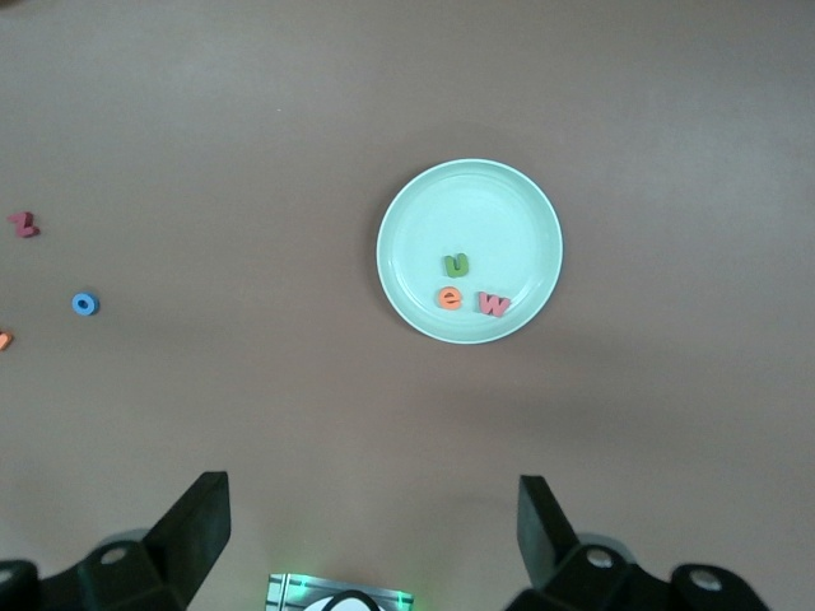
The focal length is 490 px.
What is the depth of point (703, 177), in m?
0.528
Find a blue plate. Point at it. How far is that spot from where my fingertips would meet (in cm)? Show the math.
Where the fingertips would meet: pixel (378, 486), depth ≈ 16.4 cm
Blue plate: pixel (476, 209), depth ≈ 52.8 cm
Ahead = object depth - fingertip depth = 52.8 - 16.4 = 36.4 cm
Right of the fingertips ≈ 8.2 cm
Down from the fingertips ≈ -16.5 cm
Distance = √(ahead² + right² + down²) = √(36.4² + 8.2² + (-16.5)²) = 40.8 cm
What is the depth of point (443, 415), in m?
0.596
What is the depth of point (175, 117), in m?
0.510
